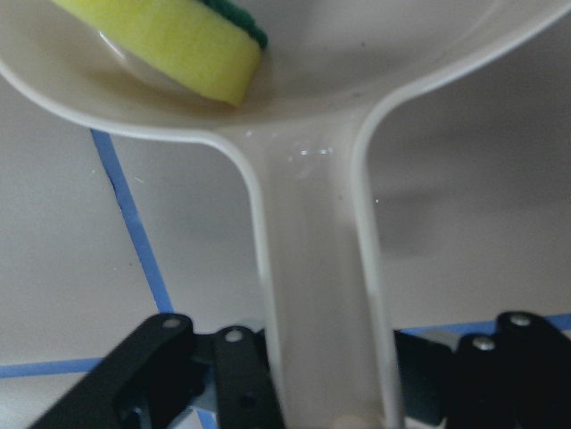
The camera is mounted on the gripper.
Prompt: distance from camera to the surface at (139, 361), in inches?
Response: It's about 3.7 inches away.

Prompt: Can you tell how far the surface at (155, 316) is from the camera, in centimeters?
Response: Somewhere near 11.5 centimeters.

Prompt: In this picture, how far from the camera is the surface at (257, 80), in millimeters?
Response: 183 millimeters, roughly.

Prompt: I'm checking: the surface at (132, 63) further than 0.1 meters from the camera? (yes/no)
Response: yes

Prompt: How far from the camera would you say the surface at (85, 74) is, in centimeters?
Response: Around 16.0 centimeters.

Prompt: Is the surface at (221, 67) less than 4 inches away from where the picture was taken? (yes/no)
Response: no

